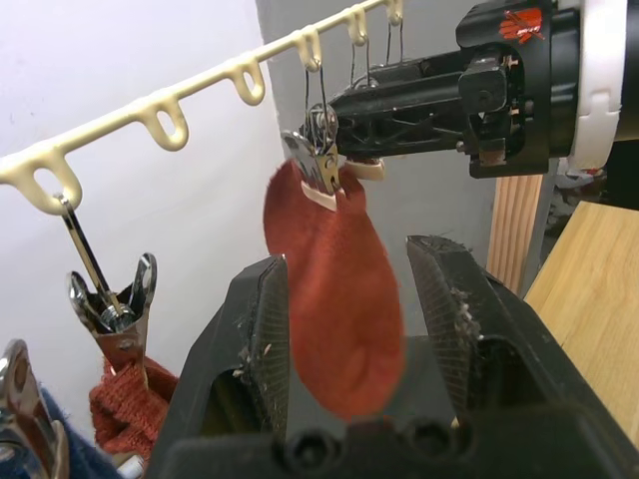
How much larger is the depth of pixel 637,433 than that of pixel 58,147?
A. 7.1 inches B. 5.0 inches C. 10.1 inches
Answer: A
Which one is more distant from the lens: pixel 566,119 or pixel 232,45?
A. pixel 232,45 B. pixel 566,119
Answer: A
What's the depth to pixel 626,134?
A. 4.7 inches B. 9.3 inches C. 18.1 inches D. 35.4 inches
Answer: A
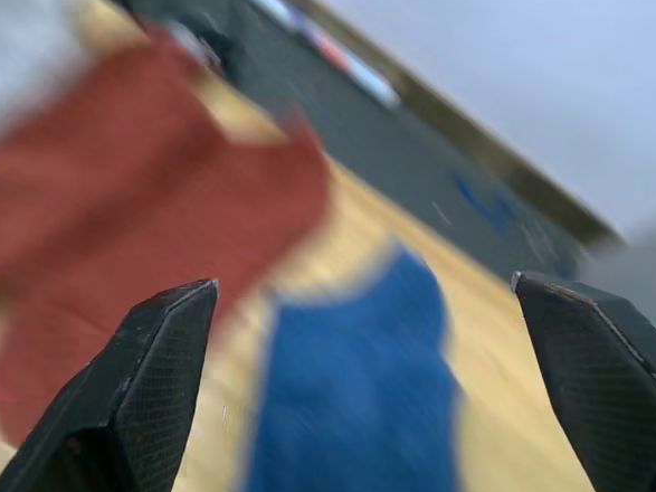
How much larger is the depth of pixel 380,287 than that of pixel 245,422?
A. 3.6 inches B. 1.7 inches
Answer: B
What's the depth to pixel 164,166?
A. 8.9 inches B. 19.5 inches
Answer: A
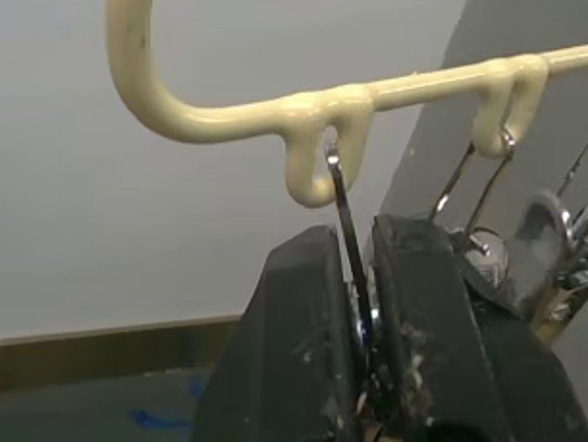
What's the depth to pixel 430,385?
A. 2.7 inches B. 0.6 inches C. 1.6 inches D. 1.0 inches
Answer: A
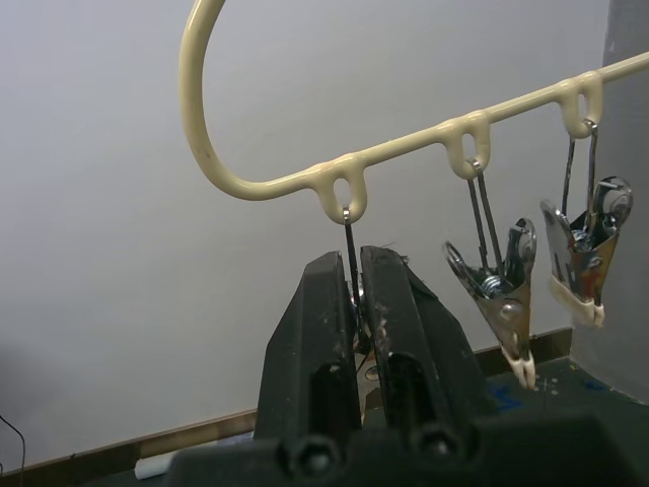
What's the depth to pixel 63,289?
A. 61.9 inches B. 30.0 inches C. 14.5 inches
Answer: B
